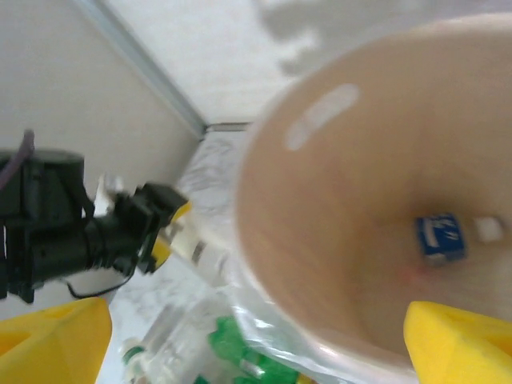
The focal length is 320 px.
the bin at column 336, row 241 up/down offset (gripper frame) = Down 15 cm
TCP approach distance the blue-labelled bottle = 26 cm
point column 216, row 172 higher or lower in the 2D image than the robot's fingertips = Higher
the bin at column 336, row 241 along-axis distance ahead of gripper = 28 cm
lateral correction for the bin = Right 10 cm
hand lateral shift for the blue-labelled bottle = Right 22 cm
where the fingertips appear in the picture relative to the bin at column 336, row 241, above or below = Below
